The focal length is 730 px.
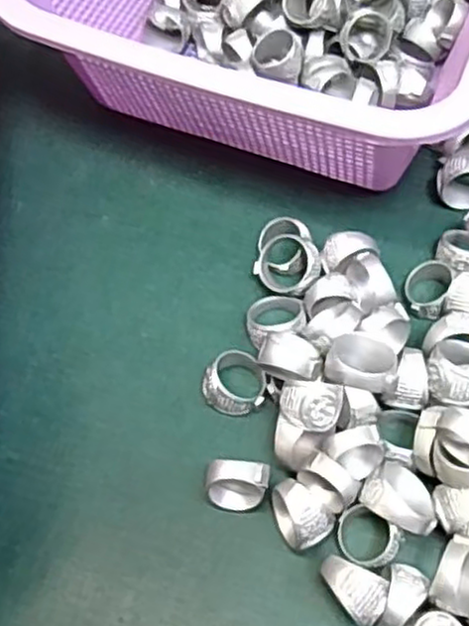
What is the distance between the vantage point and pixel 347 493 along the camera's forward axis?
271 millimetres

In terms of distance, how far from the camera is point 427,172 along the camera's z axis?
365 millimetres

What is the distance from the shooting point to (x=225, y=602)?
274mm

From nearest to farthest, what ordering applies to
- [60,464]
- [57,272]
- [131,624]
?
[131,624] → [60,464] → [57,272]

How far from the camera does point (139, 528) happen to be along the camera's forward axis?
0.292 m

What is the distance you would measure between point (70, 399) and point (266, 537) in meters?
0.104

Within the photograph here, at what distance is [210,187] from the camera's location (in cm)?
37.4

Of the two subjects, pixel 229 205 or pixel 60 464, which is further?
pixel 229 205

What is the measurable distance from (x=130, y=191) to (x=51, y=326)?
0.082m

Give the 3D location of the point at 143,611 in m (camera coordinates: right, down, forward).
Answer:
(-0.034, 0.112, 0.273)

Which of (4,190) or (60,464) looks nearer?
(60,464)

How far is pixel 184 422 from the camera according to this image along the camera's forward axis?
311 mm

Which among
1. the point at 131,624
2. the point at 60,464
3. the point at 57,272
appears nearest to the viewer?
the point at 131,624

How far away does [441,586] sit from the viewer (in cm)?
24.5

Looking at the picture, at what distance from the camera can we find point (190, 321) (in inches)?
13.20

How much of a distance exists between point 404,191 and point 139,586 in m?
0.221

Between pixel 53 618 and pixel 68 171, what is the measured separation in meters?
0.216

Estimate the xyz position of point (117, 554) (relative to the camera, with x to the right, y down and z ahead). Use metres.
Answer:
(-0.045, 0.094, 0.287)

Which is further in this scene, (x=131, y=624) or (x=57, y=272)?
(x=57, y=272)

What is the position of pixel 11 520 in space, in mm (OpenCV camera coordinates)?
(-88, 83, 298)

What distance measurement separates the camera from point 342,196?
1.201 ft

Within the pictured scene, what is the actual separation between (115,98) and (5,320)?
0.125 meters

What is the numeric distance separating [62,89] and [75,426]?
0.628ft
